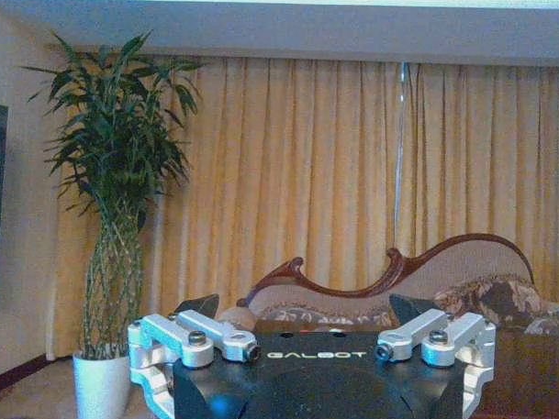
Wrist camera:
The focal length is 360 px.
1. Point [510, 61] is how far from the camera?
roughly 2.57 meters
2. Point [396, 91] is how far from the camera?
roughly 2.70 meters
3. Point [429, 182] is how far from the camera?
roughly 2.65 meters
